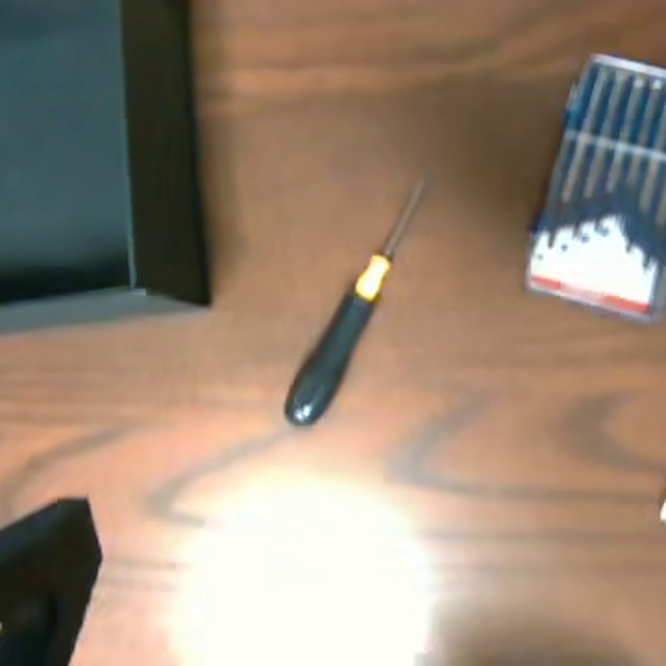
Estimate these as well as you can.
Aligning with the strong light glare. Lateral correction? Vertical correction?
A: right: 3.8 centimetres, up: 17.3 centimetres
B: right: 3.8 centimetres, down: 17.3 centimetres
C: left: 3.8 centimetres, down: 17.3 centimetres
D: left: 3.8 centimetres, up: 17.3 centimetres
C
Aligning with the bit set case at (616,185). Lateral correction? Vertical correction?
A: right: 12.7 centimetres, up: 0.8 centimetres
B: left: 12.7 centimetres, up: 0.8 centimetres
A
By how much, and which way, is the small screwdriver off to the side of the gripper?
left: 1.8 centimetres
